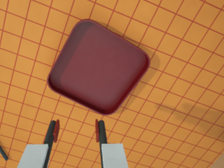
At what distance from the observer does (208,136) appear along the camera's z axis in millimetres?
348

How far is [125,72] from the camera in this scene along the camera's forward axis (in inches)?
10.26

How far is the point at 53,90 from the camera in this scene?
0.243 metres

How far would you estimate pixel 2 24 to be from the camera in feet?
0.663

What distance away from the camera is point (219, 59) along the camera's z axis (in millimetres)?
276

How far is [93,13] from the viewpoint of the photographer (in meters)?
0.216

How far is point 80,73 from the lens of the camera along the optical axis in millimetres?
250

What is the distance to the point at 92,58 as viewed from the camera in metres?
0.242
